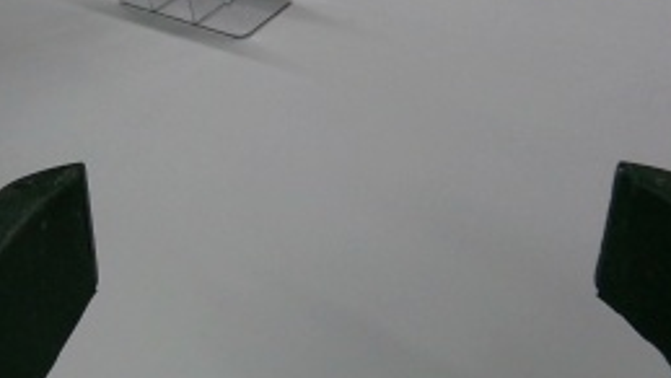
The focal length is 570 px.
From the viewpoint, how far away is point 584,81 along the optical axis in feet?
1.014

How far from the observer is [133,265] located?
0.780ft

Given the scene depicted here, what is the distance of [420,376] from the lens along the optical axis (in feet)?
0.660

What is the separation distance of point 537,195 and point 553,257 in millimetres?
34

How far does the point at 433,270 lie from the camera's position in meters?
0.231

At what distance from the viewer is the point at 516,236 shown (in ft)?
0.788

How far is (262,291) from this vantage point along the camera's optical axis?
227 mm

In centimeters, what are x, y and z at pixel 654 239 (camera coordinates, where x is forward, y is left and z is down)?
(9.0, -4.9, 0.8)

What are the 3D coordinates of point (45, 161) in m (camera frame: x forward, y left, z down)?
(0.287, 0.154, -0.014)

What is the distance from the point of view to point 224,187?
0.267m

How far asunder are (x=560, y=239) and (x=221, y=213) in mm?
145

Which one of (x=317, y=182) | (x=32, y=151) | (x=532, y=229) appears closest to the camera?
(x=532, y=229)

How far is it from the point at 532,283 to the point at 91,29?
327 millimetres

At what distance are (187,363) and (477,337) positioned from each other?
10.5cm

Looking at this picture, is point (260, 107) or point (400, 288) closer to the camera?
point (400, 288)

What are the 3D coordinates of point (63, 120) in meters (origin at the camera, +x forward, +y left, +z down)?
(0.310, 0.156, -0.039)

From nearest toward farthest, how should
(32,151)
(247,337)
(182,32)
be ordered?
(247,337) → (32,151) → (182,32)

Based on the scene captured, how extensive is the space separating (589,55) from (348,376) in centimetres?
23.3

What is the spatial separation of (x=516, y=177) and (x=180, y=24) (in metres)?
0.247

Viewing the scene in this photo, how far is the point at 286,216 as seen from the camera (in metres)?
0.254

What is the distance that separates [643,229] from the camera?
3.62 inches

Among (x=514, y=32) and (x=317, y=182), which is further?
(x=514, y=32)

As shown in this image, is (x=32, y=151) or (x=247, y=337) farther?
(x=32, y=151)
